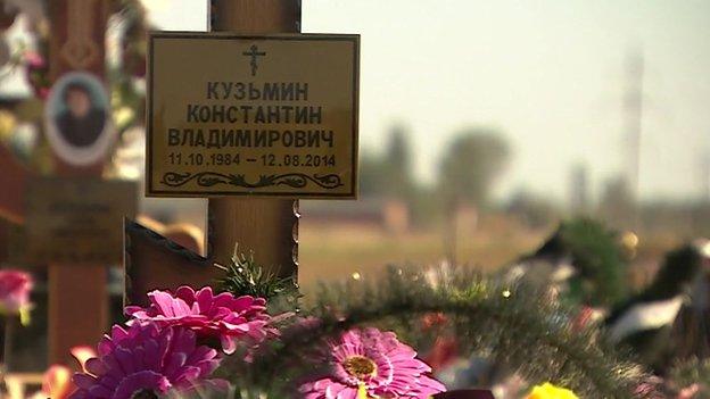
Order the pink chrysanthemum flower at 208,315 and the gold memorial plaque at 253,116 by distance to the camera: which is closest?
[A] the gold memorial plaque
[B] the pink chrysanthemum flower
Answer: B
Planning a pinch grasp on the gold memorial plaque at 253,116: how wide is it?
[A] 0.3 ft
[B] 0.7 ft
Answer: B
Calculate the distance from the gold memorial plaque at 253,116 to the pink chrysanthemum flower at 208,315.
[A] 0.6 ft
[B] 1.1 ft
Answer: B
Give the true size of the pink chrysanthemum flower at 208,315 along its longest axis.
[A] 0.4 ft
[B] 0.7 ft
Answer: A
